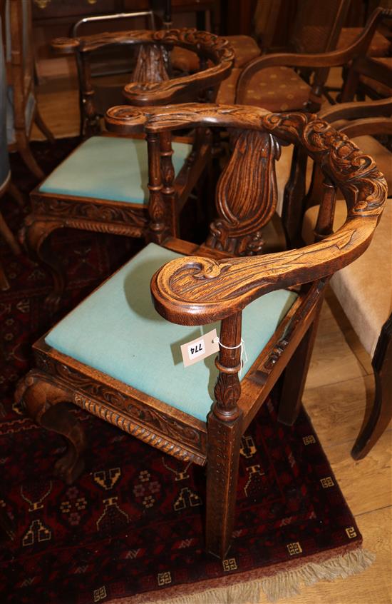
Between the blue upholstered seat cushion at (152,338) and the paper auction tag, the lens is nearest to the paper auction tag.
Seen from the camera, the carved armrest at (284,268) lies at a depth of 5.1 feet.
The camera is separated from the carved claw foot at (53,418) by 6.9 feet.
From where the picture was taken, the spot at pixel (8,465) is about 7.9 feet away.
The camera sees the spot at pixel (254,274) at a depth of 5.1 feet.
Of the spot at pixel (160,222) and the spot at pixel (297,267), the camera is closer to the spot at pixel (297,267).
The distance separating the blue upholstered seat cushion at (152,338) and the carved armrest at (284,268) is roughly 1.6 feet.
